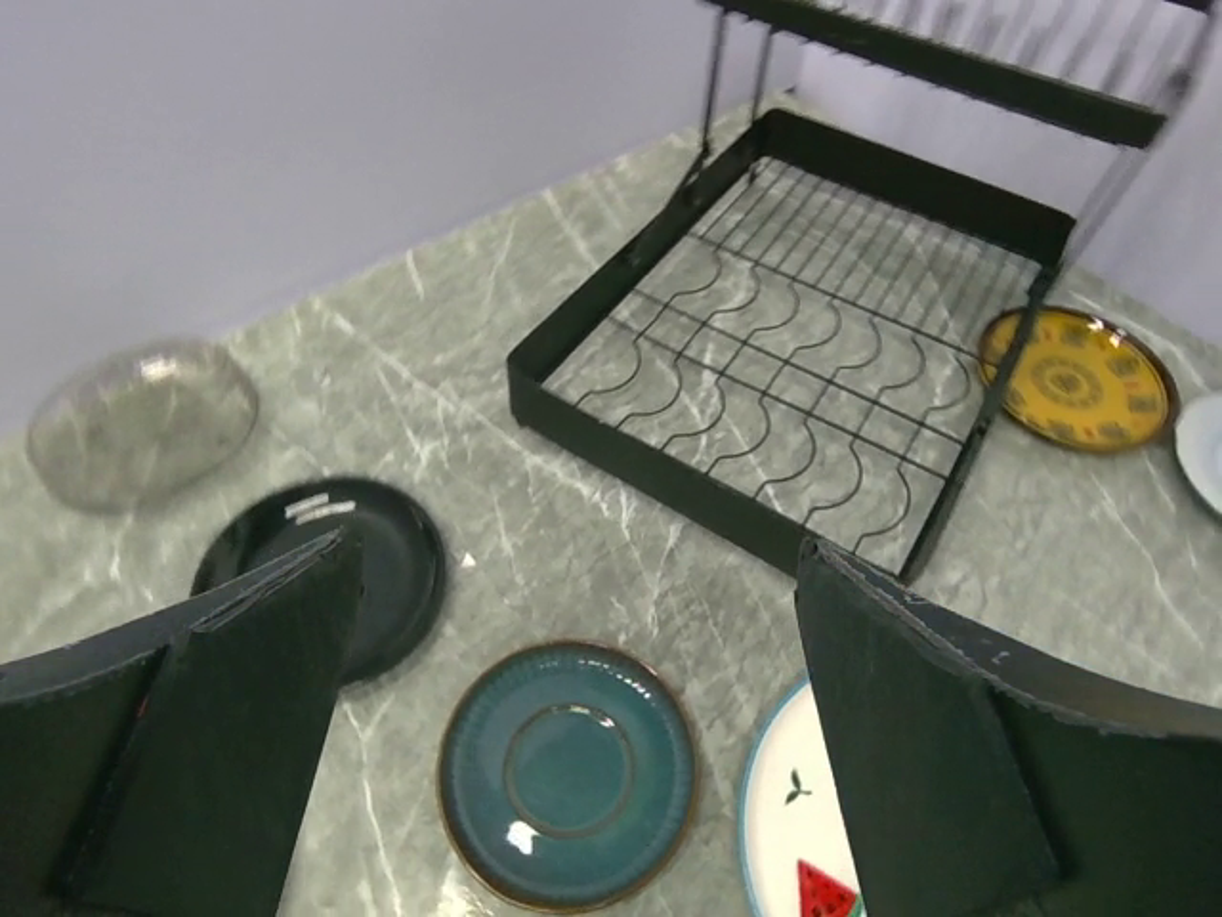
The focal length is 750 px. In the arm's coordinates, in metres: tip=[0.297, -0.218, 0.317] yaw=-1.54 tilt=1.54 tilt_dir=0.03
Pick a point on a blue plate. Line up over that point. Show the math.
Blue plate: at (566, 768)
Where the gripper would land: (581, 850)
Gap right in the image ≈ -0.010 m
Gap up in the image ≈ 0.040 m
Image right, in the arm's axes = (cos(yaw), sin(yaw)) = (cos(-1.54), sin(-1.54)) = (0.031, -1.000)
Image up, in the arm's axes = (-sin(yaw), cos(yaw)) = (1.000, 0.031)
Move = gap right * image right + gap up * image up = -0.010 * (0.031, -1.000) + 0.040 * (1.000, 0.031) = (0.040, 0.011) m
Goal = tip + move = (0.297, -0.218) + (0.040, 0.011) = (0.337, -0.207) m
Distance to move = sqrt(0.040^2 + 0.011^2) = 0.041 m
Lined up before moving (within 0.02 m)? 0.041 >= 0.02, so no
